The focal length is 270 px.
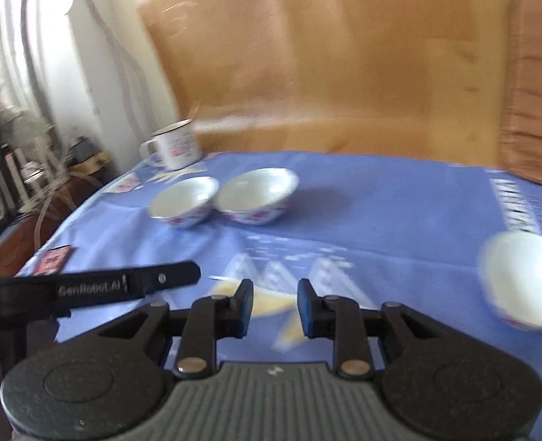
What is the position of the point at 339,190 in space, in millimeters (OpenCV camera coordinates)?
(84, -37, 335)

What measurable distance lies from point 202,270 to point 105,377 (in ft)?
0.737

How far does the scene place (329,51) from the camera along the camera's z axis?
39.3cm

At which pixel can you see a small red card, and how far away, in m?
[54,260], 0.353 m

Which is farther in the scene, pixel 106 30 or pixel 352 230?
pixel 106 30

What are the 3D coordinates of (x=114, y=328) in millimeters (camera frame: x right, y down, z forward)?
(-47, 32, 69)

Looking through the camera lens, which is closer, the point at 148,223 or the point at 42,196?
the point at 148,223

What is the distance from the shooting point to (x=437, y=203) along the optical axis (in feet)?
0.882

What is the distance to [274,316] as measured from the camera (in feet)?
0.679

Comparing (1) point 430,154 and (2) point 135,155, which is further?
(2) point 135,155

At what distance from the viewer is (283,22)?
39.1 cm

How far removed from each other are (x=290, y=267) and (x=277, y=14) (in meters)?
0.423

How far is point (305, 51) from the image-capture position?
0.412m

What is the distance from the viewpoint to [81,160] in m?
0.605

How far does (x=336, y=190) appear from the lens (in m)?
0.337

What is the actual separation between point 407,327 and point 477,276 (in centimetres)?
17.1

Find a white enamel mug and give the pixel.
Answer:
[175, 149]

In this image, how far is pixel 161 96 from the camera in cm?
63.9

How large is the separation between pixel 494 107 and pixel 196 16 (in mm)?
576
